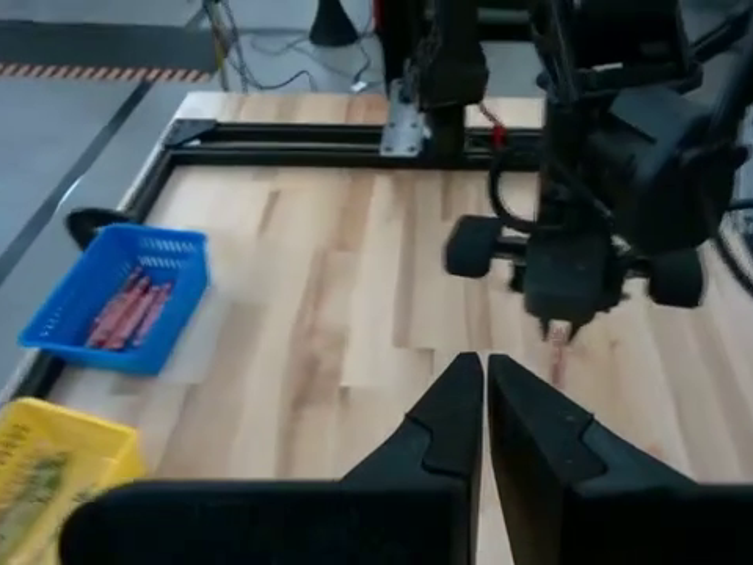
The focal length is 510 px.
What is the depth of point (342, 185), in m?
0.659
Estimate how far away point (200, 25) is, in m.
2.766
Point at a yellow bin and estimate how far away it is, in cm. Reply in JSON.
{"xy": [52, 454], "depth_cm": 42.6}
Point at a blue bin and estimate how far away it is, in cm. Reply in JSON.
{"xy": [129, 245], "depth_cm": 53.9}
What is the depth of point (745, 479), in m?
0.426
